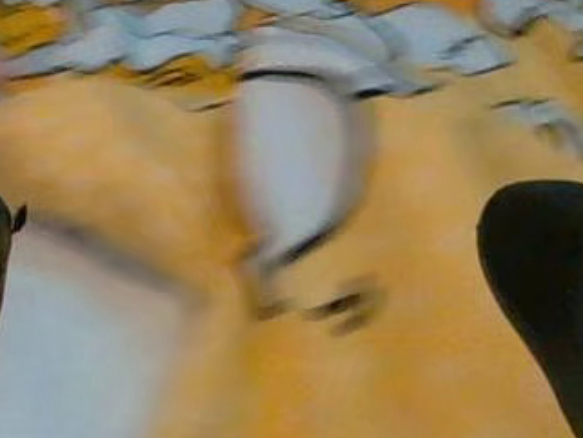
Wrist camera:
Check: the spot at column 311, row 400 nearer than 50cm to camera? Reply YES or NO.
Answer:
YES
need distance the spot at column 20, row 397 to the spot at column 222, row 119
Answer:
Somewhere around 188mm.
